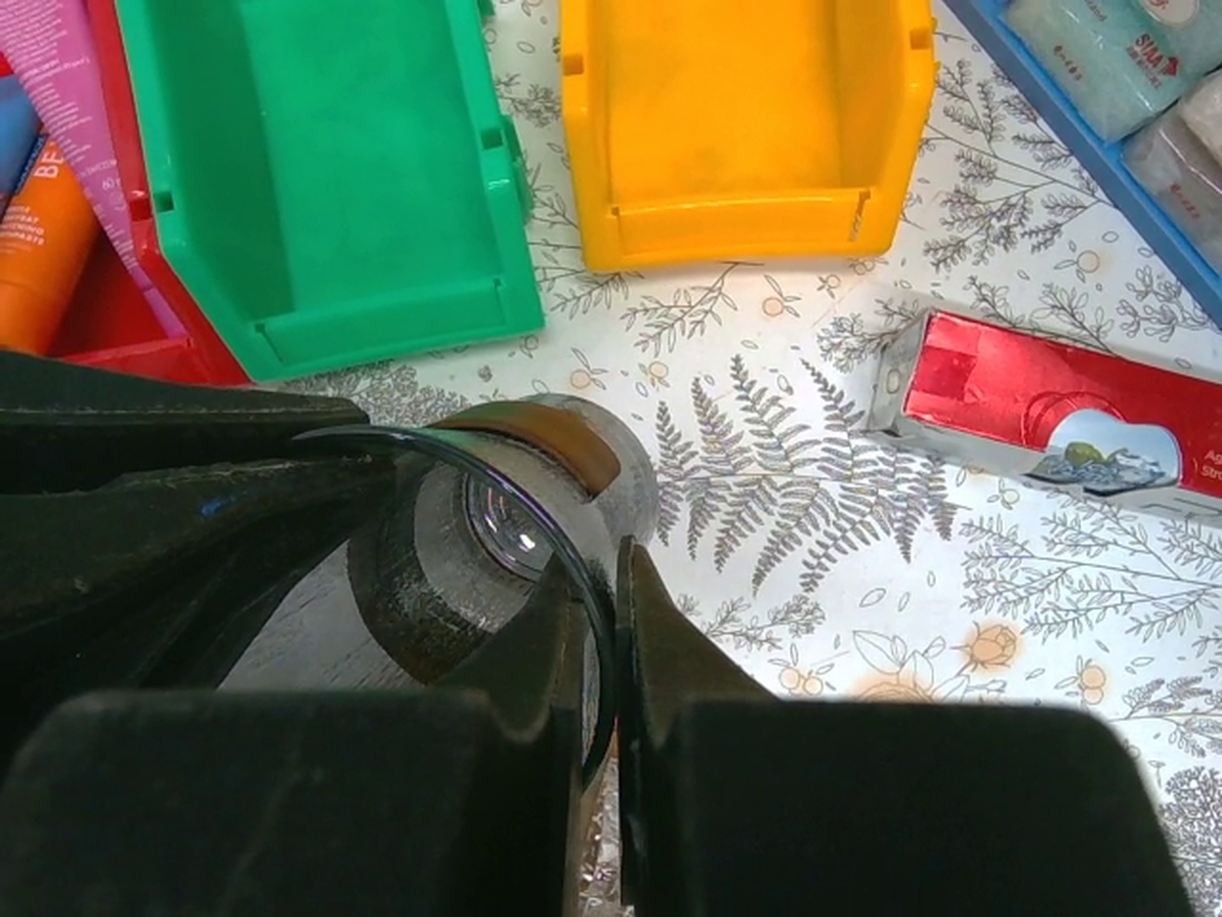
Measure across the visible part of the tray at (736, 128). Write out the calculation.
True size ≈ 11.9 cm
Edges: (568, 135), (919, 135)
Apparent size = 919 - 568 = 351 px
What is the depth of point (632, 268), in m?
0.296
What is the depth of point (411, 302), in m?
0.281
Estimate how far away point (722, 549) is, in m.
0.324
